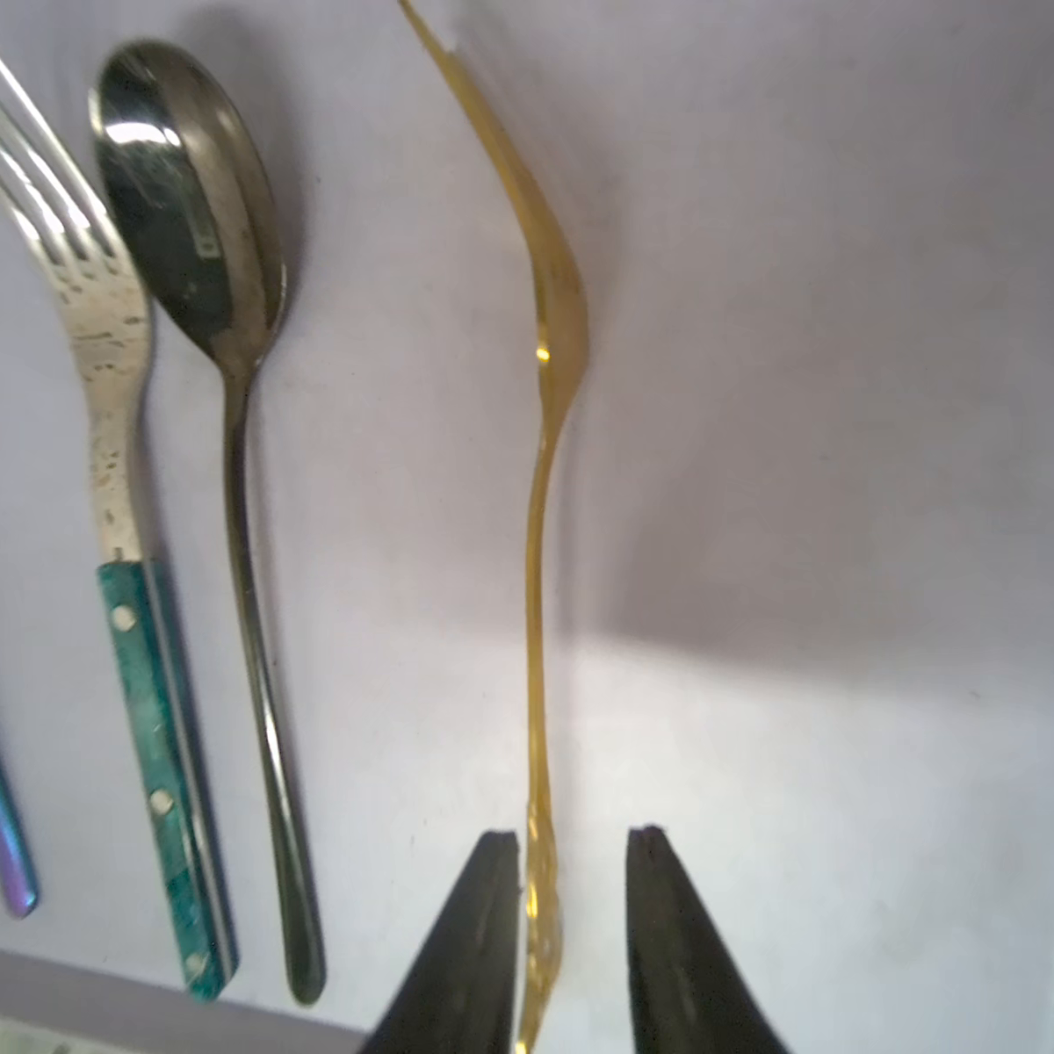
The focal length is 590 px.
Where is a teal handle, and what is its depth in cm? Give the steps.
Position in the image: (133, 580)
Edge pixels: (128, 561), (217, 993)
Size in the image = sqrt((217 - 128)^2 + (993 - 561)^2) = 441 px
Actual size: about 11.3 cm
Distance = focal length * actual size / size in the image = 590 * 11.3 / 441 = 15.1 cm
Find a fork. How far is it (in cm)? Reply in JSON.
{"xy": [21, 159], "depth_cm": 13.6}
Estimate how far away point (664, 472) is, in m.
0.121
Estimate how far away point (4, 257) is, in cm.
14.2
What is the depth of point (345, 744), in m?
0.147
